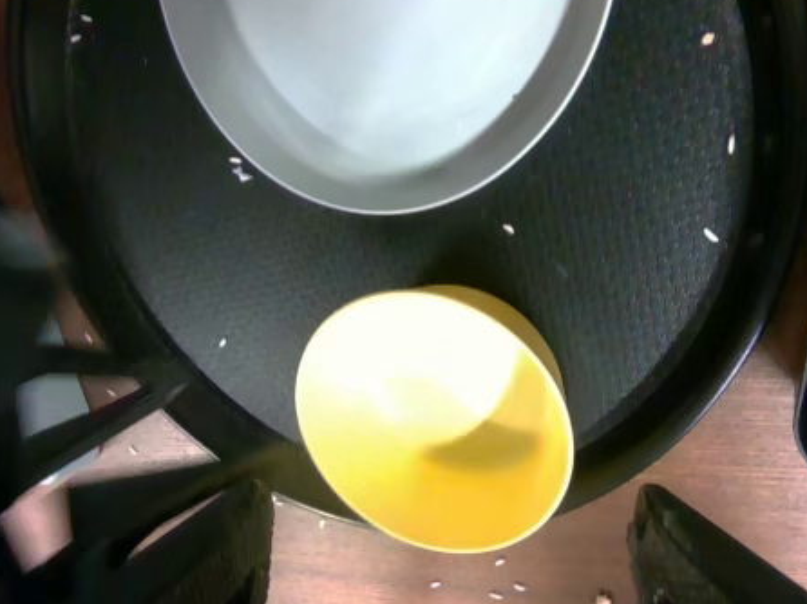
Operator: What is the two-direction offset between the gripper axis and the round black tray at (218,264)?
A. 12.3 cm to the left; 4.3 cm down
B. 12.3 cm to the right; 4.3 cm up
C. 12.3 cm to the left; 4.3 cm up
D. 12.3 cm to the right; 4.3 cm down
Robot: A
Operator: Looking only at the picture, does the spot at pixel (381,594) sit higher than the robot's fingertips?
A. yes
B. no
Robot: B
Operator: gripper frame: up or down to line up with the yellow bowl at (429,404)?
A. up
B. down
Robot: B
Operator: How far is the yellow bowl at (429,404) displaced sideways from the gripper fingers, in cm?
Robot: 1.0 cm to the left.
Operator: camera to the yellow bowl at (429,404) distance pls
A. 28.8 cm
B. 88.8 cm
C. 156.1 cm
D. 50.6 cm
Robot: A
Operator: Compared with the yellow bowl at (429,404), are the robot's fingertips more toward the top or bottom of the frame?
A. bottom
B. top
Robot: A
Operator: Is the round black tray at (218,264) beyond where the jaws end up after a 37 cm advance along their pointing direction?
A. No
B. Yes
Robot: A
